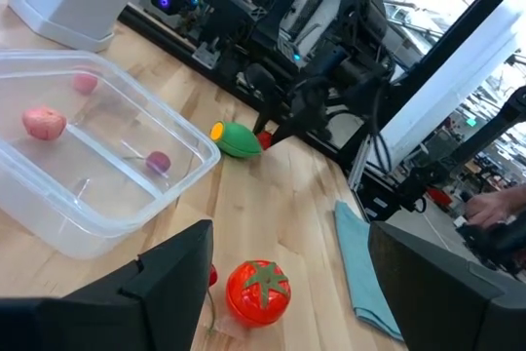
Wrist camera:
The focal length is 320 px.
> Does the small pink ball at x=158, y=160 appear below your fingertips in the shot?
No.
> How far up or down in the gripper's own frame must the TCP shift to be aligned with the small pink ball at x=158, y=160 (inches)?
2.0 inches down.
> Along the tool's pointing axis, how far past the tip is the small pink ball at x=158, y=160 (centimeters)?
About 25.9 centimeters.
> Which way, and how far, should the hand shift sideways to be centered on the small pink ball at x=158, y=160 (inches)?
5.3 inches to the left.
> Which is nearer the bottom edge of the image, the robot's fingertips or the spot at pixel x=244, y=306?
The spot at pixel x=244, y=306.
